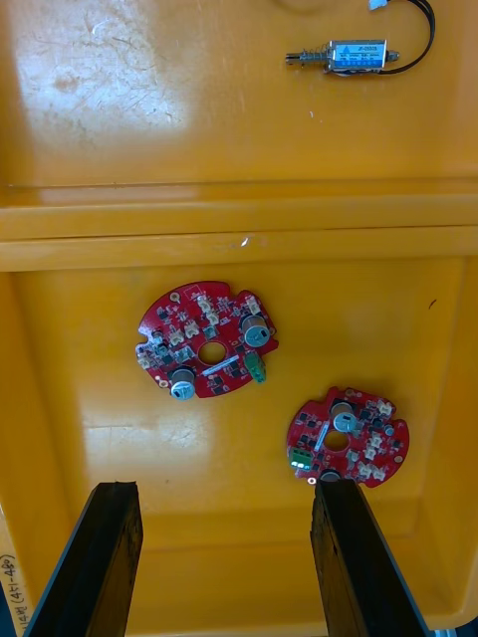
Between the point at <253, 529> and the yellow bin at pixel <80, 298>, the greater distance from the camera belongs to the point at <253, 529>.
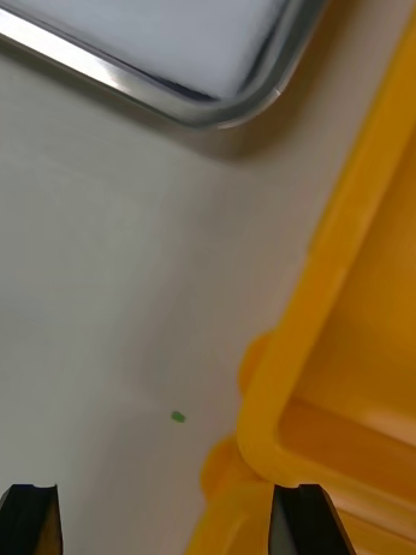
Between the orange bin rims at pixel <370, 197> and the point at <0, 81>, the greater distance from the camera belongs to the point at <0, 81>.
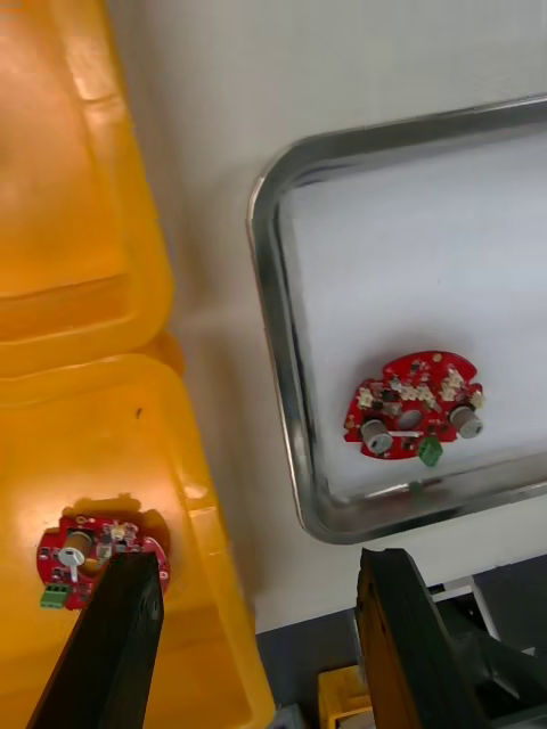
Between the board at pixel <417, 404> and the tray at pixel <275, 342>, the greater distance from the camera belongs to the board.
